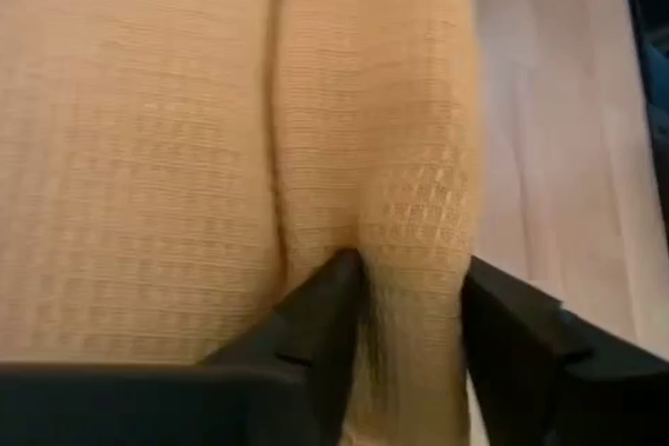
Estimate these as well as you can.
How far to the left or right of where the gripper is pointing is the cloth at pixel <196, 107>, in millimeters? 49 mm left
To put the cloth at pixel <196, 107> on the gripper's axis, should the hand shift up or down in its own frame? up
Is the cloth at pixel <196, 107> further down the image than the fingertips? no
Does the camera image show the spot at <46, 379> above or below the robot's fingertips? below
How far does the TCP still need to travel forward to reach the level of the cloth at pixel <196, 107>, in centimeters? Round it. around 1 cm
